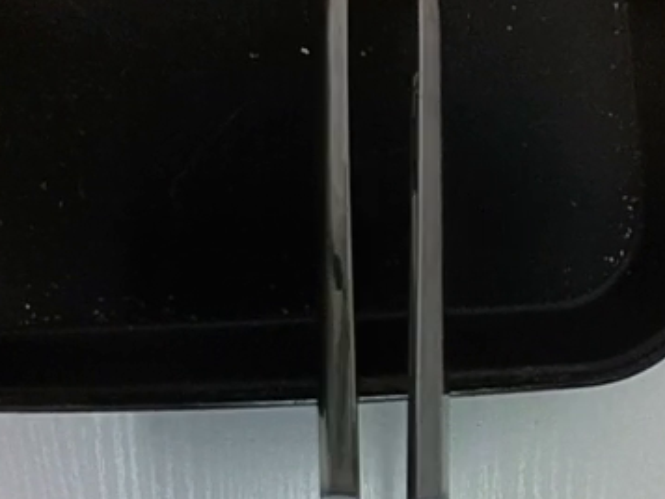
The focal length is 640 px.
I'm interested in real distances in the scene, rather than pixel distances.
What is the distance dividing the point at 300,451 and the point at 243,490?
0.02 metres

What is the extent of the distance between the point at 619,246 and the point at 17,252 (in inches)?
6.13

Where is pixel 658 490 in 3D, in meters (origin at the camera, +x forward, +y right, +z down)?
(0.154, 0.091, 0.067)

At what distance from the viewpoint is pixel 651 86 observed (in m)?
0.14

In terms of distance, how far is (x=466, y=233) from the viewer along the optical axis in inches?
5.99

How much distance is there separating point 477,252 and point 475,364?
1.19 inches

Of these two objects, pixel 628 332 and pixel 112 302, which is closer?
pixel 628 332

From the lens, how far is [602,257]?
0.498 feet

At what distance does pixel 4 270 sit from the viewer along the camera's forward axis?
15.6 cm

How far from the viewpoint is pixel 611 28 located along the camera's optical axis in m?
0.15

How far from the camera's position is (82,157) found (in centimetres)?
15.5

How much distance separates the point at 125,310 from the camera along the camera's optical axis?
0.16m

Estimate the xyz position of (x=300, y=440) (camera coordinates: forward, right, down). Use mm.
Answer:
(156, -8, 48)

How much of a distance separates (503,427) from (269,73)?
106mm

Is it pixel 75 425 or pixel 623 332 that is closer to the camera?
pixel 623 332

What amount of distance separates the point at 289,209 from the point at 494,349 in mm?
58

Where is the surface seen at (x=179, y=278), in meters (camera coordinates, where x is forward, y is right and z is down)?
(0.155, -0.038, 0.007)

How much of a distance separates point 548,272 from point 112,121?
0.12 m

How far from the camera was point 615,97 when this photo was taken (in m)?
0.15

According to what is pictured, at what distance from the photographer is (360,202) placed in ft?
0.50
